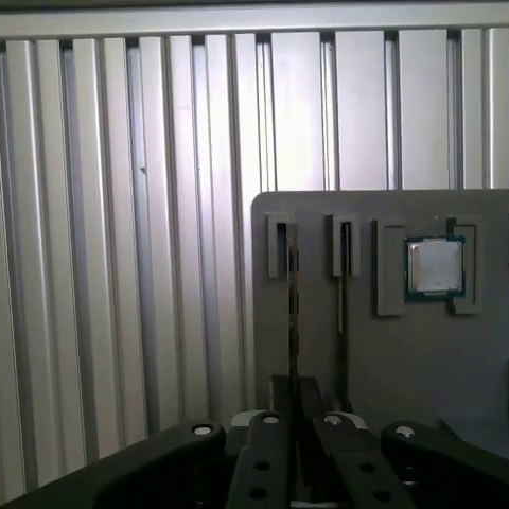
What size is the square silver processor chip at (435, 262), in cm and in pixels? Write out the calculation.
True span ≈ 3.3 cm
Edges: (435, 238), (435, 294)
Span in pixels = 294 - 238 = 56 px
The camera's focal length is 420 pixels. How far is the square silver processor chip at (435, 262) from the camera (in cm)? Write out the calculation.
Distance from the camera = focal length × true span / span in pixels = 420 × 3.3 / 56 = 24.8 cm
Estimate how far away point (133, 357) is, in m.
0.26
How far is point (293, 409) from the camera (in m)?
0.13
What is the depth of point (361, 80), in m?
0.25
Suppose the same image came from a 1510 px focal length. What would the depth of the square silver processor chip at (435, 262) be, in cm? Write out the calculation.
Distance from the camera = focal length × true span / span in pixels = 1510 × 3.3 / 56 = 89.0 cm
